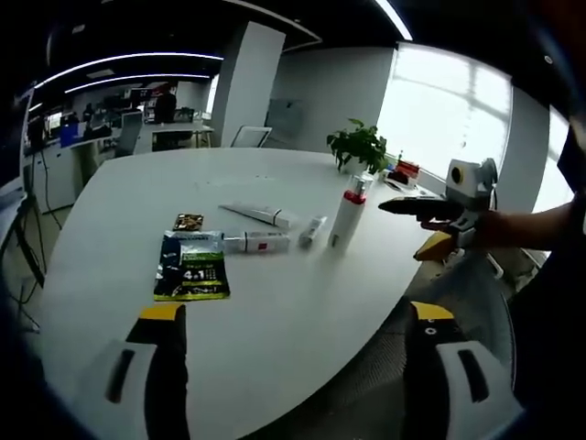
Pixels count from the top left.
the small silver tube seen at column 312, row 229 or the white table seen at column 275, row 312 farther away	the small silver tube
camera-to-white tube seen at column 259, row 214 distance	43.7 cm
the potted plant seen at column 362, row 147 depth estimate	96.9 cm
the small brown sachet seen at column 188, row 222 vs the green sachet seen at column 192, row 268 farther	the small brown sachet
point column 439, row 160 camera distance	182.1 cm
